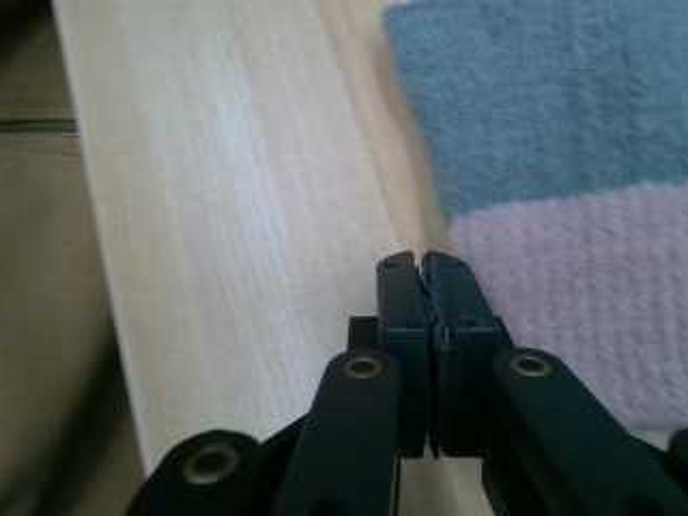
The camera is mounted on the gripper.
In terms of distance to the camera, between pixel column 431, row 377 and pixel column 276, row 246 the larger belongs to pixel column 276, row 246.
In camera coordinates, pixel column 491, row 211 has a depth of 12 centimetres.
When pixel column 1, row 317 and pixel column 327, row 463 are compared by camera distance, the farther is pixel column 1, row 317.
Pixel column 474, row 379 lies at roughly 7 centimetres from the camera.
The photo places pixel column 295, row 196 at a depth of 13 centimetres.
